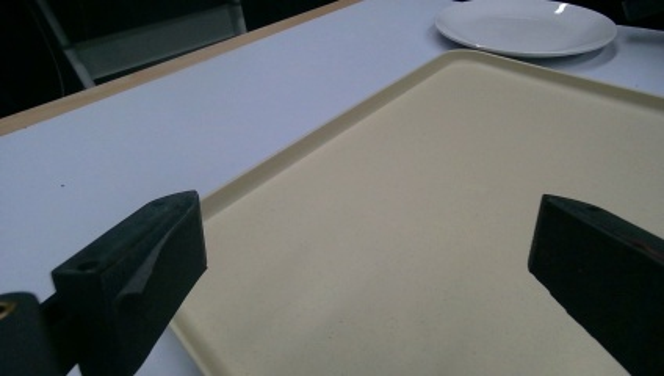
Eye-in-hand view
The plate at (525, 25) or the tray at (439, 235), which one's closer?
The tray, by the look of it.

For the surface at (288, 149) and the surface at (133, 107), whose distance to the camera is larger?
The surface at (133, 107) lies farther out.

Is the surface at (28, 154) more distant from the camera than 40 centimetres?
No

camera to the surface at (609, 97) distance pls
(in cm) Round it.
Looks like 30 centimetres.

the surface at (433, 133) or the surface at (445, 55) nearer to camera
The surface at (433, 133) sits closer.

